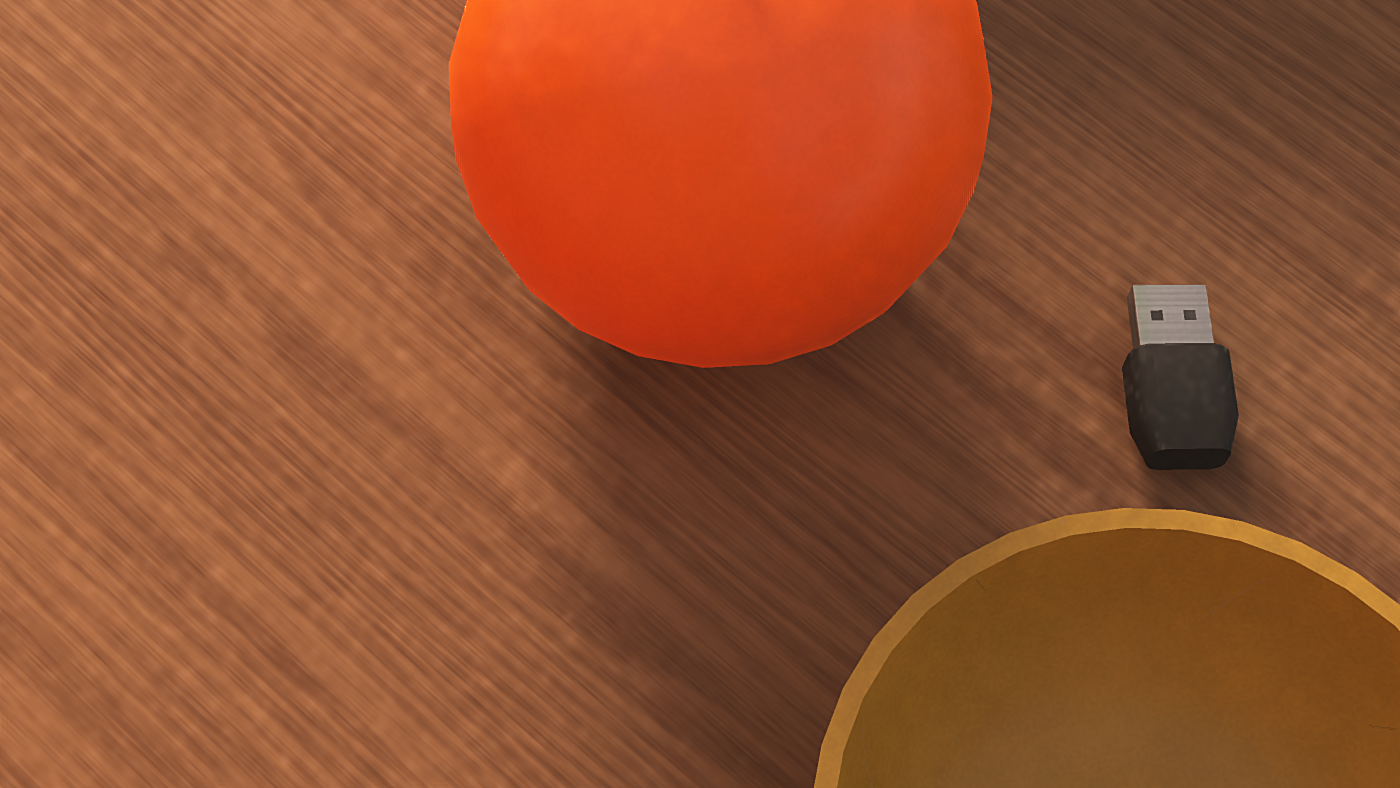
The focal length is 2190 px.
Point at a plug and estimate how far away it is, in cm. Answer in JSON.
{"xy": [1178, 380], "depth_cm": 34.0}
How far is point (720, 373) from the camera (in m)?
0.349
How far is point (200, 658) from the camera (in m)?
0.326
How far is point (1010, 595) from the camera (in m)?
0.311
